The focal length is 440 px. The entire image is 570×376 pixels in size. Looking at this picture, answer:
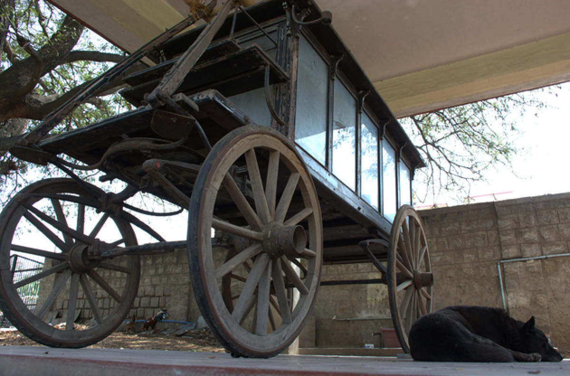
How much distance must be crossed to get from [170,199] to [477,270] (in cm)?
655

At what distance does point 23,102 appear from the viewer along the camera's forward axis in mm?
6812

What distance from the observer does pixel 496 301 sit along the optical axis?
779cm

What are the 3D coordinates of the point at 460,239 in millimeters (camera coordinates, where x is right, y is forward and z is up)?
(3385, 8492, -985)

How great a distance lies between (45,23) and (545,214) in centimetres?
955

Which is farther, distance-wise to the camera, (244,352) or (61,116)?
(61,116)

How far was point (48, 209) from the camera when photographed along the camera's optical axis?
9320 millimetres

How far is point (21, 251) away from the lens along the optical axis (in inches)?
124

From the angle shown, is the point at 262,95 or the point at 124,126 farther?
the point at 262,95

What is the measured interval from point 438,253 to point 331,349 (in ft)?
9.67

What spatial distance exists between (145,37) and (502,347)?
5132 millimetres

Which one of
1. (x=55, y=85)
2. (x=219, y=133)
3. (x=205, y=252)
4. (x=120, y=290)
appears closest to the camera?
(x=205, y=252)

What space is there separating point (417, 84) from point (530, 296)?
4134 mm

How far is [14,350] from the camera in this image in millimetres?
2338

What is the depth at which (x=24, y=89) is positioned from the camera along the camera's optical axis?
658cm

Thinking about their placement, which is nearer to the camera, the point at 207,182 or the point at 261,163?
the point at 207,182

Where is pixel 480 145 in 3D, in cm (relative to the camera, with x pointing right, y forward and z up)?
(484, 1088, 104)

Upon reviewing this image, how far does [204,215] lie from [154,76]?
1.64m

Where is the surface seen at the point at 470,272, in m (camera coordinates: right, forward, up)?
(3.45, 8.20, -1.58)

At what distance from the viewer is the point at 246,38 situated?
3615 millimetres

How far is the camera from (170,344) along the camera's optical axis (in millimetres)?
8945

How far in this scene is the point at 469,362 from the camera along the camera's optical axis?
236 cm

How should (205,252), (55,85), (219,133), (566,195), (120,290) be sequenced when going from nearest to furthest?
(205,252) → (219,133) → (566,195) → (55,85) → (120,290)
